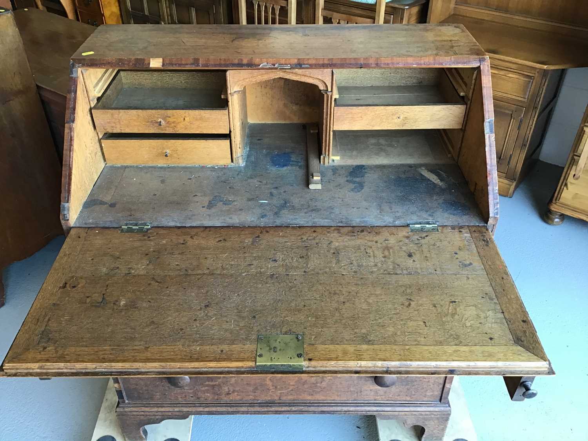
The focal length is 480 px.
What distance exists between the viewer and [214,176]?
1.55 metres

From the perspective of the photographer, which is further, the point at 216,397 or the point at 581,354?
the point at 581,354

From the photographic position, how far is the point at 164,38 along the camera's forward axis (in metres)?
1.52

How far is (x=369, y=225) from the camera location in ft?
4.45

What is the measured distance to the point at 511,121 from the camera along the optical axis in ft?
8.13

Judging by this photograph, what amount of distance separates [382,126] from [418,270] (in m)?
0.50

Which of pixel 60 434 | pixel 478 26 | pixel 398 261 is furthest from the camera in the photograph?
pixel 478 26

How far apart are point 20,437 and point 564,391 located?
1.98m

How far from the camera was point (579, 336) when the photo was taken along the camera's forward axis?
1982 mm

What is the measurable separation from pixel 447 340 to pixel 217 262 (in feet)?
1.95

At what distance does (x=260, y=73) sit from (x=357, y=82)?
18.7 inches

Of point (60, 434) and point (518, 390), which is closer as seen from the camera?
point (518, 390)

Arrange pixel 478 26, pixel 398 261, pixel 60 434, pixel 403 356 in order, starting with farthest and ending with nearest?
pixel 478 26
pixel 60 434
pixel 398 261
pixel 403 356

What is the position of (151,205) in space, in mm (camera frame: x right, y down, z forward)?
(-424, -44, 1426)

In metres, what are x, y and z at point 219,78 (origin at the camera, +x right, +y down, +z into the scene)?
(-0.27, -0.51, 1.72)

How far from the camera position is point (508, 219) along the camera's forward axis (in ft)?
8.45

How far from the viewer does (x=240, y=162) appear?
1.60 meters

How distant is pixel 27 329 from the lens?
109 cm

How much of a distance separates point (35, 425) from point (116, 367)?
0.97 metres

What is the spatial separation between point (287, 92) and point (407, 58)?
0.53m

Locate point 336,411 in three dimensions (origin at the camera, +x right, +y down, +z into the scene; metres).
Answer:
(0.12, 0.55, 1.37)

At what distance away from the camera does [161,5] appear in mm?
3967

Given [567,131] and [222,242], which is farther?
[567,131]
